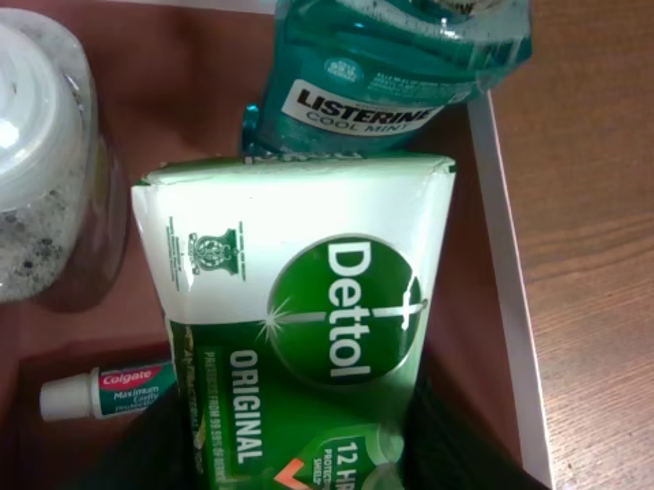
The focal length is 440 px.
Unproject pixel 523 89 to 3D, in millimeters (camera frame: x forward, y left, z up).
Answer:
(306, -133, 106)

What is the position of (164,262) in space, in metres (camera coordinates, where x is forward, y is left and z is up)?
(0.066, 0.025, -0.003)

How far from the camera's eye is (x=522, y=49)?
0.133 metres

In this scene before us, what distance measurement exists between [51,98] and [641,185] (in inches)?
14.24

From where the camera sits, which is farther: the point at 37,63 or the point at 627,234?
the point at 627,234

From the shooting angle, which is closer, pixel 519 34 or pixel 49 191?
pixel 49 191

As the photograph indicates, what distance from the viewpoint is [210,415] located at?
0.238 ft

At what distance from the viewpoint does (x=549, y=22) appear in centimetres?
32.6

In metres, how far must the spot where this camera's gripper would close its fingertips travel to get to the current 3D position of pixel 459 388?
0.126

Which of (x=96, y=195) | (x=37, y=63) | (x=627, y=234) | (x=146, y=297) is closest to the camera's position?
(x=37, y=63)

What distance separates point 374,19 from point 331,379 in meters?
0.091

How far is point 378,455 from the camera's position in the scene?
0.259 ft

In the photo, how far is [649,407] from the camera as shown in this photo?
288 millimetres

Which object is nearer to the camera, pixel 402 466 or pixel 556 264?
pixel 402 466

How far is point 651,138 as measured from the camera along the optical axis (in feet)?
1.093

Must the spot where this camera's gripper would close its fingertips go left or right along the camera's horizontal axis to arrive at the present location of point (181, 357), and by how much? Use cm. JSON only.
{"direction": "left", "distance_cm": 1.8}

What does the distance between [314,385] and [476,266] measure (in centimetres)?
12.7

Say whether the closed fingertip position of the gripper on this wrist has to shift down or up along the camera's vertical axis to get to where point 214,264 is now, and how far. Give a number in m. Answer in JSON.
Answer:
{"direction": "up", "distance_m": 0.031}

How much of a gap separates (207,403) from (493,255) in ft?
0.431

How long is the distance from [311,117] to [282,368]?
11.5 cm

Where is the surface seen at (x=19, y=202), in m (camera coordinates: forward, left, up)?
(0.101, 0.073, 0.010)

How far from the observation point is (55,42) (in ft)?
0.401

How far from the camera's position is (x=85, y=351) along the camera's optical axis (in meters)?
0.197

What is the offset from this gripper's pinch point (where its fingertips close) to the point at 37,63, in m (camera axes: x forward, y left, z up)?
(0.001, 0.059, 0.075)

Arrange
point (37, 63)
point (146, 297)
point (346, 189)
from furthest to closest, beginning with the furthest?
point (146, 297) → point (37, 63) → point (346, 189)

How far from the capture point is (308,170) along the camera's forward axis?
0.216 feet

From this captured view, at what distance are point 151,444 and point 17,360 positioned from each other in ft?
0.539
